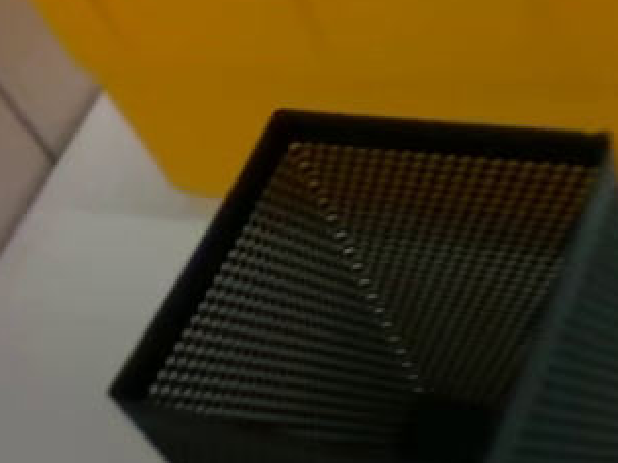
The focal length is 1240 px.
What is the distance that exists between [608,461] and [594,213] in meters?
0.05

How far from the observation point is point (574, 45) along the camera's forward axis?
11.13 inches

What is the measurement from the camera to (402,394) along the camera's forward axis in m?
0.31

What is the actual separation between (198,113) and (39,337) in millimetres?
91

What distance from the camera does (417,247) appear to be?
266 millimetres

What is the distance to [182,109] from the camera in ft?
1.20

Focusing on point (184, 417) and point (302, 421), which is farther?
point (302, 421)

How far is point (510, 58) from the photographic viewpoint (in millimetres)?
294

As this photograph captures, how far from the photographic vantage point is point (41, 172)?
1.467 feet

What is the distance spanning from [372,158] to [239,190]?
0.090ft

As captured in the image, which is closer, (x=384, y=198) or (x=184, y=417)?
(x=184, y=417)

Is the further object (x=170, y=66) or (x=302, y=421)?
(x=170, y=66)

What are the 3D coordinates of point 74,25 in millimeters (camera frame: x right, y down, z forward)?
(-63, -55, 348)

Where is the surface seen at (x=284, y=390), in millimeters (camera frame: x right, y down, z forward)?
(-5, 34, 261)

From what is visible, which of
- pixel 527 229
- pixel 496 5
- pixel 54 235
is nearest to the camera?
pixel 527 229

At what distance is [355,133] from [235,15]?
0.281ft

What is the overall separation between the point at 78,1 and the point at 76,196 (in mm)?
111

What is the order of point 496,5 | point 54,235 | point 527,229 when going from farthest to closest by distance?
point 54,235, point 496,5, point 527,229

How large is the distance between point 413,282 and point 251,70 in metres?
0.09

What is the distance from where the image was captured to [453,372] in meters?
0.30

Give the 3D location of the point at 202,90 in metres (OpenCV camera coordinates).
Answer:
(-0.029, -0.039, 0.354)

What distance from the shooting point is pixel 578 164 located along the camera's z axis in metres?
0.22

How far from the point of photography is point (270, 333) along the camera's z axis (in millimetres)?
255
